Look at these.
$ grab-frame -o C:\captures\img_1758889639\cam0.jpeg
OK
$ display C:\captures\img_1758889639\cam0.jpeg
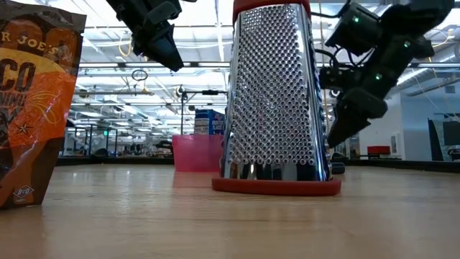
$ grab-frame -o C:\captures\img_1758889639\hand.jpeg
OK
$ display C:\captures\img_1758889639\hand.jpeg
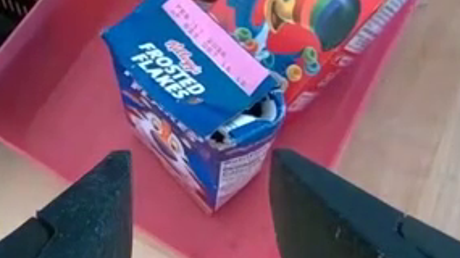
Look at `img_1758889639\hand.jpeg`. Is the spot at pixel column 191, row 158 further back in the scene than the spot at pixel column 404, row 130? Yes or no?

No

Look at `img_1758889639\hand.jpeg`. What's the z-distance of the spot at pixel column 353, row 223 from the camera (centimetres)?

7.7 centimeters

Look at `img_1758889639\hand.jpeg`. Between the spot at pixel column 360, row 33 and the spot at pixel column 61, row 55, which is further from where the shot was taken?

The spot at pixel column 61, row 55

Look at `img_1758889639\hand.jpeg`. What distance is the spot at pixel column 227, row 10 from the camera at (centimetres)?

29.6 centimeters

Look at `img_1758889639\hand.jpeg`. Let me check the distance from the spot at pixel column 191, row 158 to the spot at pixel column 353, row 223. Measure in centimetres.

17.1 centimeters

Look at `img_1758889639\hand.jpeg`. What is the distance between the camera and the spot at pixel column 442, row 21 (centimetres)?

36.3 centimeters

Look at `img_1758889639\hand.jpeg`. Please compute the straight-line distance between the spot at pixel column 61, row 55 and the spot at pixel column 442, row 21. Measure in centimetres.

25.1 centimeters

